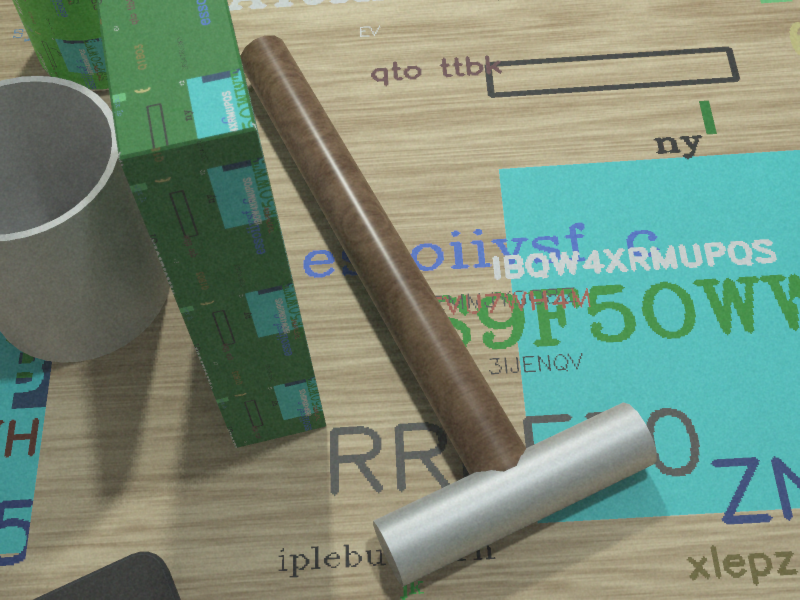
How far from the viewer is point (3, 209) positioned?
0.52 metres

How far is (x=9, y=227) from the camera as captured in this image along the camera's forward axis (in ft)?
1.73

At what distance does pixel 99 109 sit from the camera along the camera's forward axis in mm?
462

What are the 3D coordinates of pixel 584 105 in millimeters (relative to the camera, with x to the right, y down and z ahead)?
(90, -95, 568)

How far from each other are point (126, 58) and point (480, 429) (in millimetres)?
199

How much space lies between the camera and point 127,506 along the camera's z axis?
1.536 ft

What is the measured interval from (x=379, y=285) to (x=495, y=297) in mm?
55

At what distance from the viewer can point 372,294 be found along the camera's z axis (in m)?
0.50

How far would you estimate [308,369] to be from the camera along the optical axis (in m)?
0.44

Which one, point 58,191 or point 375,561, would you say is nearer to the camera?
point 375,561

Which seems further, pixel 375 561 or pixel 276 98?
pixel 276 98

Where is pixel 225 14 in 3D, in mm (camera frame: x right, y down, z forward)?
(-52, -85, 346)

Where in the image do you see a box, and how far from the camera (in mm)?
(210, 207), 345 mm

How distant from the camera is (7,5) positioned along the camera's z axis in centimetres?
62.6

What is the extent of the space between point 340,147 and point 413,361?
0.12 metres

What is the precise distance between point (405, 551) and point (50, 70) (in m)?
0.32

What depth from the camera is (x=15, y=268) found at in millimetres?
443
